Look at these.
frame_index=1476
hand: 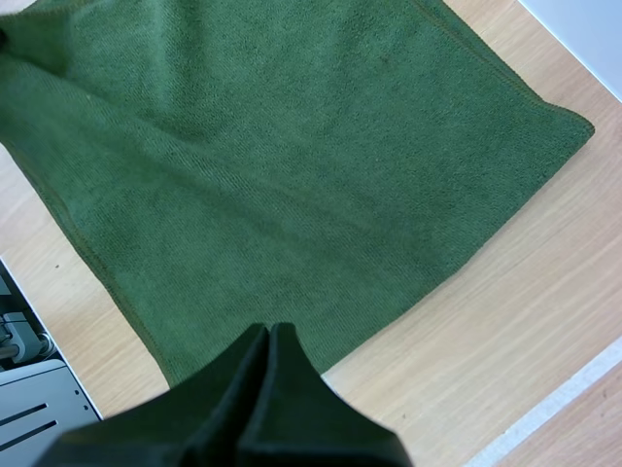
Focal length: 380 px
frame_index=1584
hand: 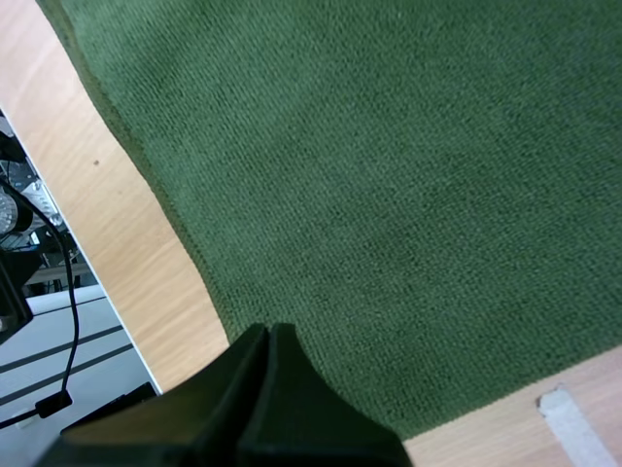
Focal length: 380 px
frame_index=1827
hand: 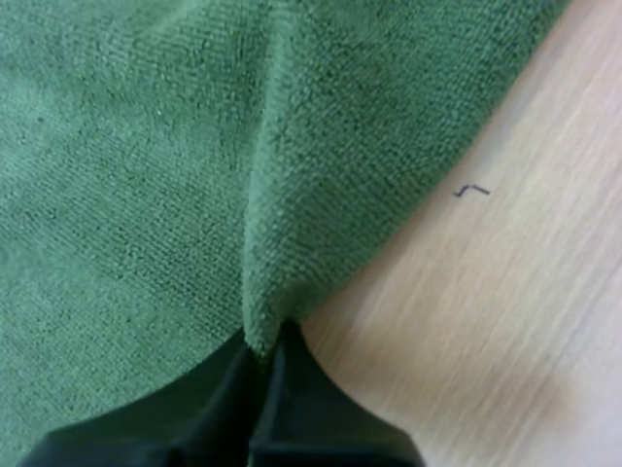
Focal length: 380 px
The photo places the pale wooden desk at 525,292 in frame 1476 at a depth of 26.5 cm.
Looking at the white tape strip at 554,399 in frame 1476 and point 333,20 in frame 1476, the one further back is point 333,20 in frame 1476.
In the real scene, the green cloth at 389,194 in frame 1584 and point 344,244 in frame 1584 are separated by 2.6 cm, point to point.
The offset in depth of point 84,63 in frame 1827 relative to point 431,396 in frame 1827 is 2.1 cm.
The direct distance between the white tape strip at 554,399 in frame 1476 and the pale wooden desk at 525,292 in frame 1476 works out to 7.3 cm.
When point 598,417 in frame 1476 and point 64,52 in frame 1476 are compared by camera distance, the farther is point 64,52 in frame 1476.
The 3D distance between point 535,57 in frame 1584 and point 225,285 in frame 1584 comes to 14.6 cm.
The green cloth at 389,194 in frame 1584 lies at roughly 14.3 cm from the camera.
